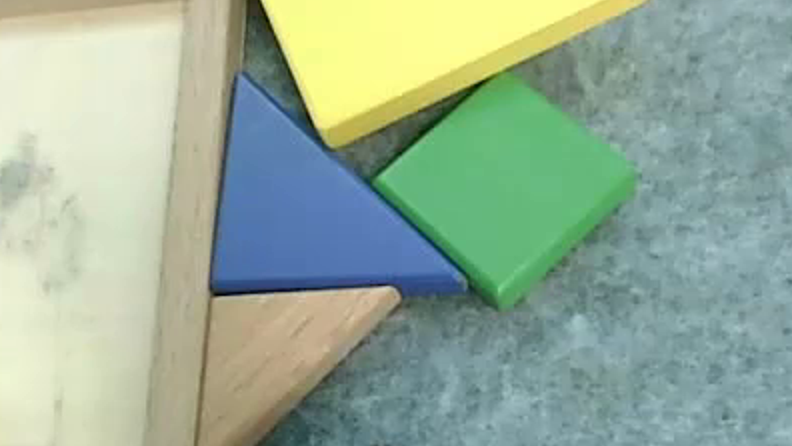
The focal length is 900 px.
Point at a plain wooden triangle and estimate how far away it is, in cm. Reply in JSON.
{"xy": [271, 361], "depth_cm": 15.8}
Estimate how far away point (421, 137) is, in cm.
17.9
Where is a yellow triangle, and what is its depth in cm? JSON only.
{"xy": [417, 3], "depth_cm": 17.1}
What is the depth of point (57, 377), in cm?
17.0
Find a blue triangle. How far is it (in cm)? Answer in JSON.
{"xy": [297, 215], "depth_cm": 16.7}
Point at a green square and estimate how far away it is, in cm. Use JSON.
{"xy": [509, 185], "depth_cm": 16.3}
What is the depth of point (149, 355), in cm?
16.9
